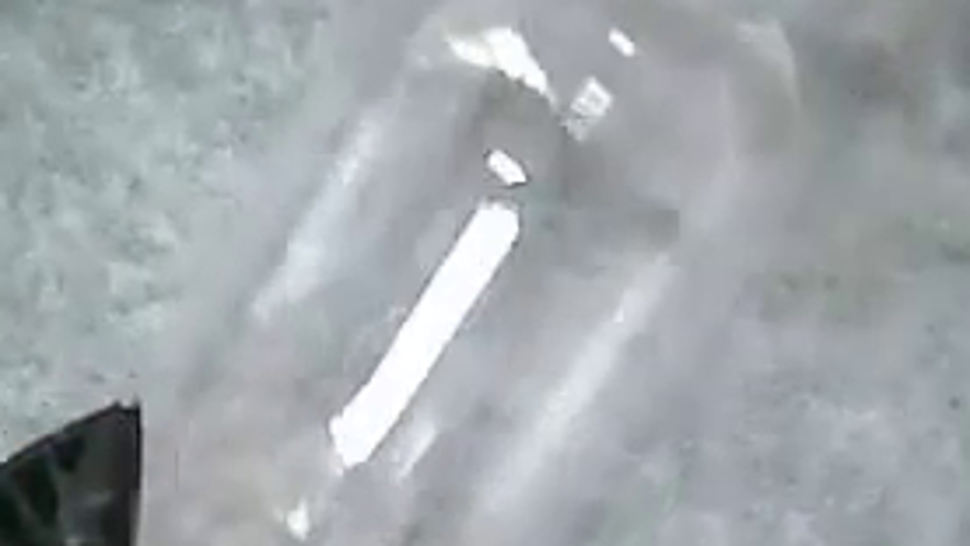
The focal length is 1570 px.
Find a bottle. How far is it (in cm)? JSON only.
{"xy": [502, 225], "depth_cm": 16.6}
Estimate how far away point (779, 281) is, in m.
0.169
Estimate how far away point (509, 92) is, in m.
0.161
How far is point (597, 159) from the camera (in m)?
0.163
